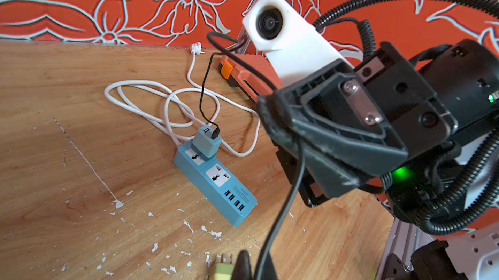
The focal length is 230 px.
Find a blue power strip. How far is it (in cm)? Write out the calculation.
Location: (205, 172)
Edges: (180, 145), (247, 215)
Apparent span = sqrt((247 - 180)^2 + (215 - 145)^2) = 97 px
Physical span: about 15.7 cm
Depth = focal length * physical span / apparent span = 230 * 15.7 / 97 = 37.2 cm
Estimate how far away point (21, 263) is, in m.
0.241
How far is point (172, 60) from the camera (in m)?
0.628
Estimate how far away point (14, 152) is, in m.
0.307
